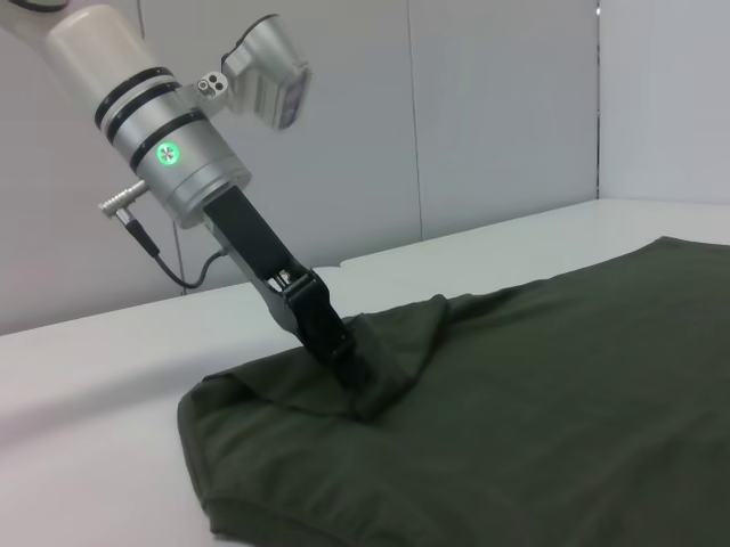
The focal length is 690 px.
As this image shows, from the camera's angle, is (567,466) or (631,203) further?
(631,203)

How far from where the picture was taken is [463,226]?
111.9cm

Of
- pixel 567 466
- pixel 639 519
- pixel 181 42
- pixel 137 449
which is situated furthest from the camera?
pixel 181 42

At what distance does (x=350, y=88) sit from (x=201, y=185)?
0.56 metres

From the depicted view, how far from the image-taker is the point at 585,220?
109.1 cm

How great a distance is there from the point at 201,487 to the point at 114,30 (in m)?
0.30

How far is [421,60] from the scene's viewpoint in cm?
101.7

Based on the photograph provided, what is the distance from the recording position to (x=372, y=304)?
73.3 cm

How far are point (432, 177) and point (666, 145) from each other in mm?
400

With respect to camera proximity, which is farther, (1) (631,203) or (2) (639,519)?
(1) (631,203)

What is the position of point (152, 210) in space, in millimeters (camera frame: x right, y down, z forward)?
(-265, -78, 839)

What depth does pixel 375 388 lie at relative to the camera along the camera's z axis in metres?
0.47

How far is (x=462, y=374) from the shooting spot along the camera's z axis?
20.09 inches

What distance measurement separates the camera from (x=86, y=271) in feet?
2.65

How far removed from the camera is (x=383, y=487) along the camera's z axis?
14.41 inches

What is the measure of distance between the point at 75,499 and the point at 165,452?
0.06 metres

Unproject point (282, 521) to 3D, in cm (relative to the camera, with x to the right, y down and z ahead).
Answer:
(-4.5, 12.3, 34.8)

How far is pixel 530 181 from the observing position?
117.9 centimetres

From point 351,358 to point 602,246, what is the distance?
532 millimetres

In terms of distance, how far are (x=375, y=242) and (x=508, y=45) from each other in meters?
0.38

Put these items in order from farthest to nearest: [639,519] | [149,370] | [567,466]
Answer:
[149,370] > [567,466] > [639,519]

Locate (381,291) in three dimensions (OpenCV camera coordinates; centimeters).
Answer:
(1.1, 1.8, 78.4)

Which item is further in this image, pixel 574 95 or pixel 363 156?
pixel 574 95
